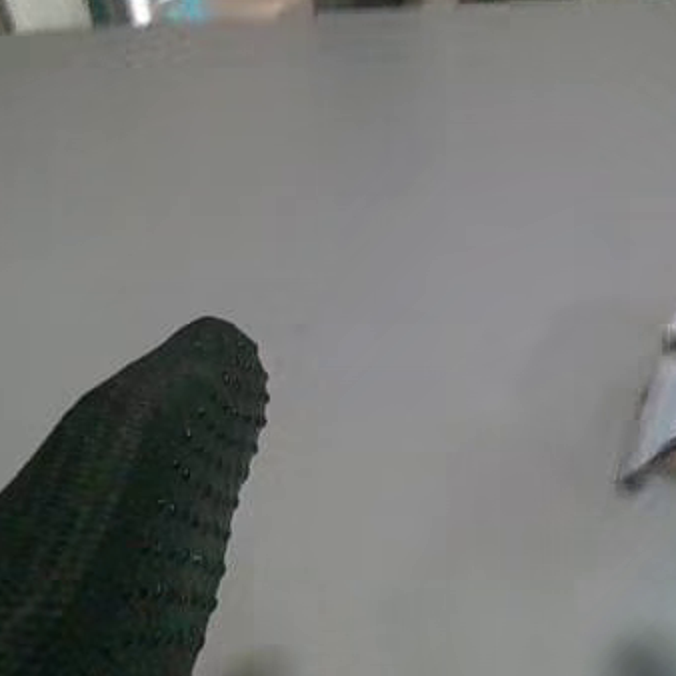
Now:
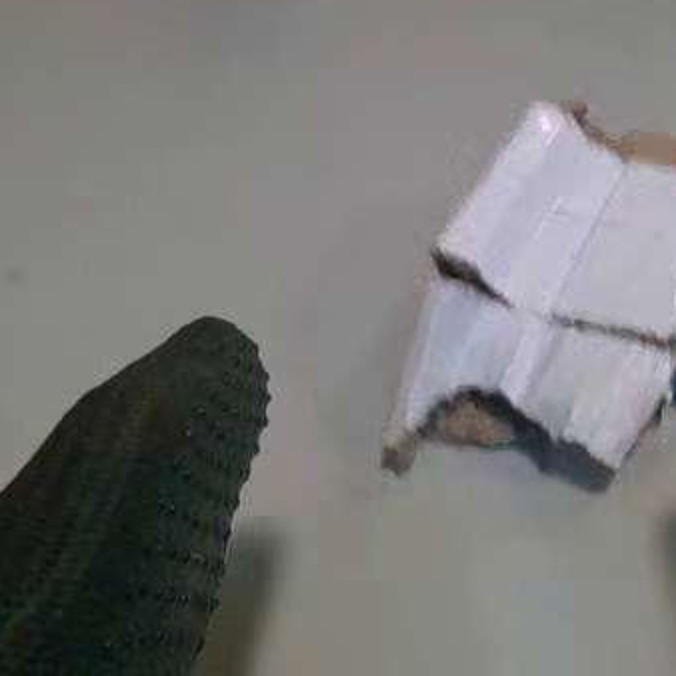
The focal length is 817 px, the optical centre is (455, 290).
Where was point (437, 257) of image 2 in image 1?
[665, 336]
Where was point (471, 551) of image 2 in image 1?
out of view
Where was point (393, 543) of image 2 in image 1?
[639, 540]
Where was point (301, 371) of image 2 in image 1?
[548, 412]
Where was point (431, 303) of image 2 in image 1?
[662, 368]
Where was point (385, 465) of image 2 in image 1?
[621, 489]
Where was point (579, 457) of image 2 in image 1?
out of view
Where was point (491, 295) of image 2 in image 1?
out of view
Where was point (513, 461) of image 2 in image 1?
out of view
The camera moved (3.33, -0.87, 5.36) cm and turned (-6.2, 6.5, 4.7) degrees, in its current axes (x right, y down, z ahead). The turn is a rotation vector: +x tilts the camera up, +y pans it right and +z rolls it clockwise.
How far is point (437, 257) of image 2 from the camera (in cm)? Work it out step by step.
Match in image 1: (665, 336)
Lens distortion: small
Corrected for the turn = (665, 336) rotated by (6.2, -6.5, -4.7) degrees = (568, 234)
Disparity in x = 568 - 437 = 131 px
Pixels from centre = 568 - 455 = 113 px
Depth = (focal length * move right - pixels from centre * move ahead) / disparity = (817 * 3.33 - 113 * 5.36) / 131 = (2720.61 - 605.68) / 131 = 2114.93 / 131 = 16.1 cm
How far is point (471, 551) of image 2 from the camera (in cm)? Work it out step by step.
Match in image 1: out of view, so can't triangulate
Depth ≈ 13.2 cm
